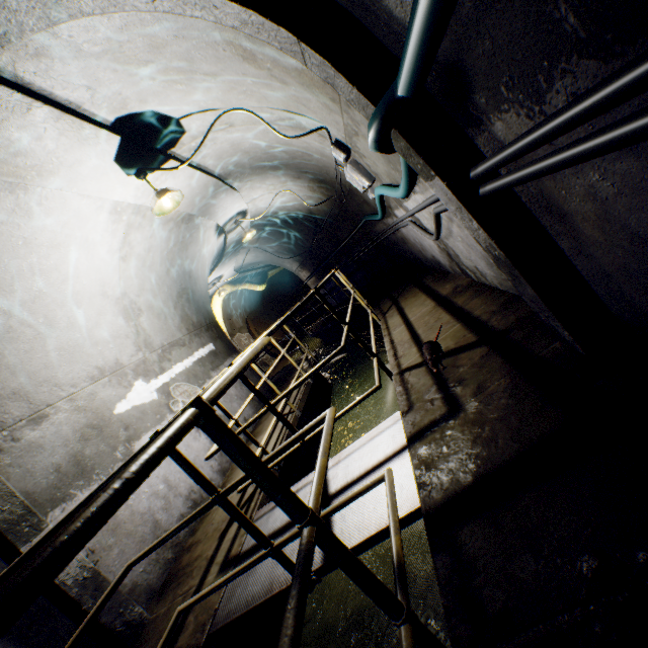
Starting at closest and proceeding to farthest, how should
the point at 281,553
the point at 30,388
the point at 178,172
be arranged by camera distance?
the point at 281,553 → the point at 30,388 → the point at 178,172

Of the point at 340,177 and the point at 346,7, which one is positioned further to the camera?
the point at 340,177

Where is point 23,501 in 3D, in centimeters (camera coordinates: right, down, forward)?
(-262, 155, 283)

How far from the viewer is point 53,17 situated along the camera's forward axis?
1.84 meters

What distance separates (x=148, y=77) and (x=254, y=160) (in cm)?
296

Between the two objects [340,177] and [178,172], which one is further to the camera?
[340,177]

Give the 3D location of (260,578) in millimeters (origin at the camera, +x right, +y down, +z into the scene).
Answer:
(-448, 1804, 2295)

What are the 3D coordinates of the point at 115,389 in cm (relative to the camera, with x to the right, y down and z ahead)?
(-286, 90, 446)

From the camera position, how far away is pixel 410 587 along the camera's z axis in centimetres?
254

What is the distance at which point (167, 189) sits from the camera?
3.91m

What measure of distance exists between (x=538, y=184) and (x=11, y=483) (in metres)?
4.64

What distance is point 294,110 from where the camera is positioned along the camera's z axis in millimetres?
3518

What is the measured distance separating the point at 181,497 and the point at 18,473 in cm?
178

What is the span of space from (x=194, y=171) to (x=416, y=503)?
5.16 meters

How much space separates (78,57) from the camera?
8.05 feet

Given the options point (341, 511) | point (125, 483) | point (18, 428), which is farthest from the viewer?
point (18, 428)

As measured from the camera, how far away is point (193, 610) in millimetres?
2570

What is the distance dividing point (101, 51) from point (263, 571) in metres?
4.06

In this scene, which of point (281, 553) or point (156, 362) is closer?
point (281, 553)

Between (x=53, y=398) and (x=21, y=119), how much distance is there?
280 cm

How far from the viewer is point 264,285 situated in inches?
657

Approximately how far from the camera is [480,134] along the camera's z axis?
147cm

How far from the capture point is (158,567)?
3525 mm
